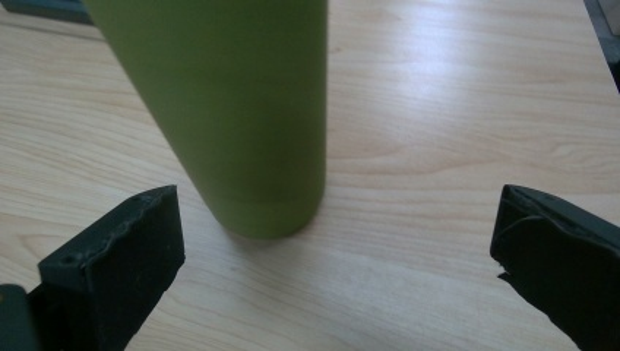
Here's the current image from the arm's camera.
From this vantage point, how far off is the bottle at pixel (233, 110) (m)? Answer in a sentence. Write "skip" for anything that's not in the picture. It's 0.098 m away.
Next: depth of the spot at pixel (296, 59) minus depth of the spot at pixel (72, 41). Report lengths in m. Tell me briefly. -0.212 m.
